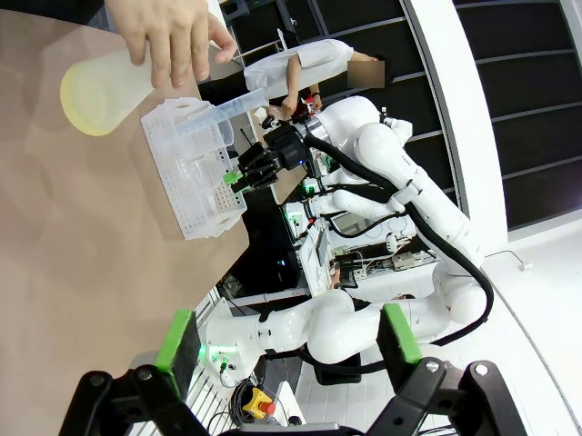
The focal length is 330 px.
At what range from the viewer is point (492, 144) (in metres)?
4.068

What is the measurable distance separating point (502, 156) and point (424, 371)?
5143mm

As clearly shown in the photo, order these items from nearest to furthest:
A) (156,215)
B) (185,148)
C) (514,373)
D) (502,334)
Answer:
(156,215)
(185,148)
(514,373)
(502,334)

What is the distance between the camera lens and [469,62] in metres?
3.772

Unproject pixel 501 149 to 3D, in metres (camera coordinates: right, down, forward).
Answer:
(3.108, -1.092, 4.049)

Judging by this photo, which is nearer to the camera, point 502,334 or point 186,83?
point 186,83

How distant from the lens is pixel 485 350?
2591 millimetres

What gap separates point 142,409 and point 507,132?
522.7 cm

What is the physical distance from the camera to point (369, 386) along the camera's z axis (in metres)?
2.772

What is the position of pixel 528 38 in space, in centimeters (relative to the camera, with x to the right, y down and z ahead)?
(354.8, -275.2, 336.2)

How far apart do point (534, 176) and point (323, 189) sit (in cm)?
372.4

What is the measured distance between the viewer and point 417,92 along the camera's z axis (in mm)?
4463

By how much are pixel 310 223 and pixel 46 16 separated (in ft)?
5.800

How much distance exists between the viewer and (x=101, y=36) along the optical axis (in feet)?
1.610

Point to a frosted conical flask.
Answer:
[94, 94]

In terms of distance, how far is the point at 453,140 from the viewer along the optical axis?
427.0cm

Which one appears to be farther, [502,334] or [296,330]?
[502,334]

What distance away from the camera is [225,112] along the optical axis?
635 mm
